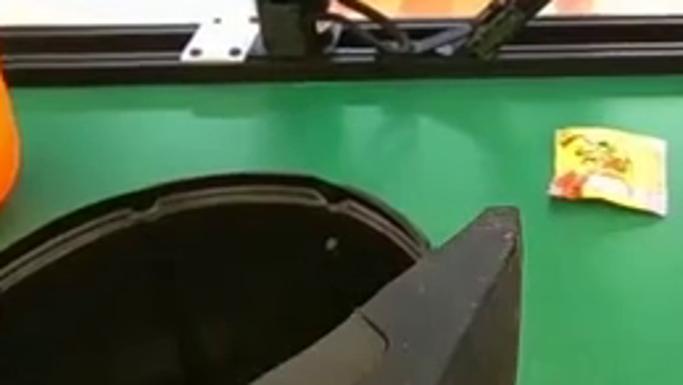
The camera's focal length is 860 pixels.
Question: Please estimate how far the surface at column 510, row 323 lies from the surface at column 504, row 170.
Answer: Best guess: 45.9 centimetres.

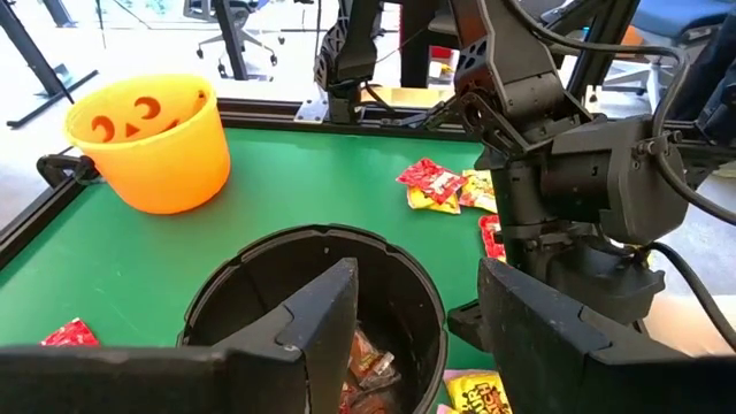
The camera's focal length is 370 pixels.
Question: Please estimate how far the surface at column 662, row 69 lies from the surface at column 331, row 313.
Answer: Best guess: 286.1 centimetres.

